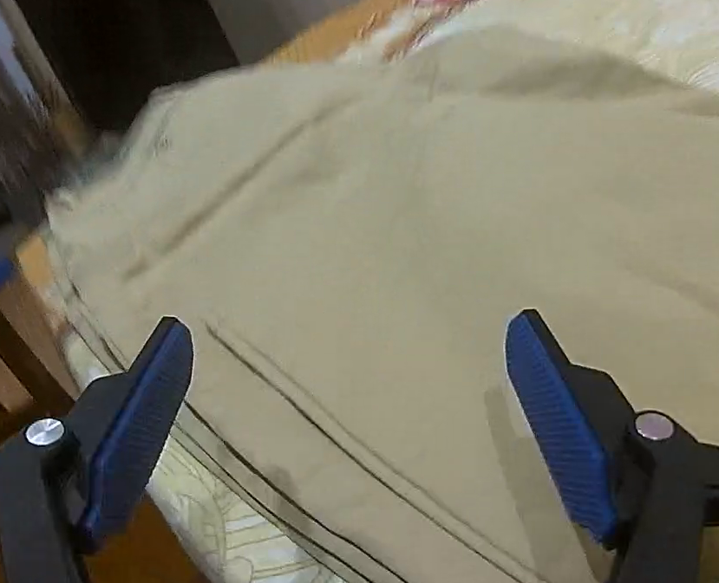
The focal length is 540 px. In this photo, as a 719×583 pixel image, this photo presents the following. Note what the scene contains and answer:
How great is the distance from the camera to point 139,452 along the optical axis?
8.3 centimetres

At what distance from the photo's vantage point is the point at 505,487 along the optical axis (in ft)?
0.430

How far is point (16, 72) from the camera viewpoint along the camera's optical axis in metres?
2.012

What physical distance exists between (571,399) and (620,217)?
0.107 meters

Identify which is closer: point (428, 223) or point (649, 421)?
point (649, 421)

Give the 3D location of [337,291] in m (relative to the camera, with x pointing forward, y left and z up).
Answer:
(0.204, 0.008, 0.000)

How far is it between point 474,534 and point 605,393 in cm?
6.2

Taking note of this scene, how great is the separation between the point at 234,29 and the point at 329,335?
1.076 meters

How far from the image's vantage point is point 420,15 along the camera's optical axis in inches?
17.72

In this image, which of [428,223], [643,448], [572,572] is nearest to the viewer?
[643,448]

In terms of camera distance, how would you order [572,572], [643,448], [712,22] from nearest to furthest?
[643,448] → [572,572] → [712,22]

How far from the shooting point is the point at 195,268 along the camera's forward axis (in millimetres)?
254

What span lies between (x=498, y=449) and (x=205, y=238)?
191mm

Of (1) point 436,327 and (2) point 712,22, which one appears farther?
(2) point 712,22

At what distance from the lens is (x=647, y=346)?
0.447 feet

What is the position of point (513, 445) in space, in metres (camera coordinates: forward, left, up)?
(0.136, -0.041, -0.043)

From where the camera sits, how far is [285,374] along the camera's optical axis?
0.183m

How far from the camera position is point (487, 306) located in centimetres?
17.0

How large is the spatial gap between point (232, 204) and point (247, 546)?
188mm

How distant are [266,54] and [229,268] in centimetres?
94.8

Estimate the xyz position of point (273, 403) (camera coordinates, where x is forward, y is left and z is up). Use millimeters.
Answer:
(177, 28, -38)

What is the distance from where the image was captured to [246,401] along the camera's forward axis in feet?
0.593

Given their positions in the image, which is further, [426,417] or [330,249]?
[330,249]
